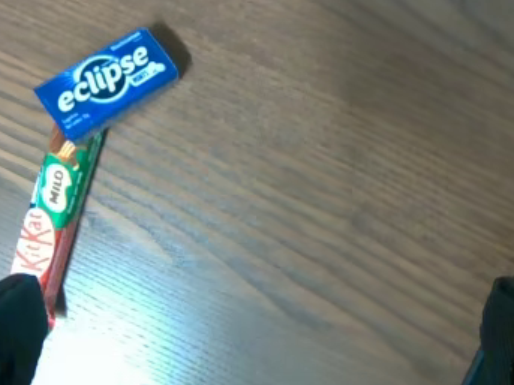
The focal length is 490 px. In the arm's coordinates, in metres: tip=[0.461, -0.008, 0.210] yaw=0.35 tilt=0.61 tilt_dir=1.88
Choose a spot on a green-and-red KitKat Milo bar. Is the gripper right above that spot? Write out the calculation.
Green-and-red KitKat Milo bar: pixel (48, 232)
Spot straight below the gripper: (248, 235)
Gap right in the picture ~ -0.119 m
Gap up in the picture ~ 0.000 m
Picture right, in the arm's axes = (cos(yaw), sin(yaw)) = (cos(0.35), sin(0.35)) = (0.939, 0.343)
Picture up, in the arm's axes = (-sin(yaw), cos(yaw)) = (-0.343, 0.939)
Move = gap right * picture right + gap up * picture up = -0.119 * (0.939, 0.343) + 0.000 * (-0.343, 0.939) = (-0.112, -0.041) m
Target = tip + move = (0.461, -0.008) + (-0.112, -0.041) = (0.349, -0.049) m
Length of the move = sqrt((-0.112)**2 + (-0.041)**2) = 0.119 m
Lined up (within 0.02 m)? 0.119 >= 0.02, so no
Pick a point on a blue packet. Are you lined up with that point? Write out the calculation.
Blue packet: pixel (104, 84)
Spot straight below the gripper: (248, 235)
Gap right in the picture ~ -0.087 m
Gap up in the picture ~ 0.088 m
Picture right, in the arm's axes = (cos(yaw), sin(yaw)) = (cos(0.35), sin(0.35)) = (0.939, 0.343)
Picture up, in the arm's axes = (-sin(yaw), cos(yaw)) = (-0.343, 0.939)
Move = gap right * picture right + gap up * picture up = -0.087 * (0.939, 0.343) + 0.088 * (-0.343, 0.939) = (-0.112, 0.053) m
Target = tip + move = (0.461, -0.008) + (-0.112, 0.053) = (0.349, 0.045) m
Length of the move = sqrt((-0.112)**2 + 0.053**2) = 0.124 m
Lined up (within 0.02 m)? 0.124 >= 0.02, so no
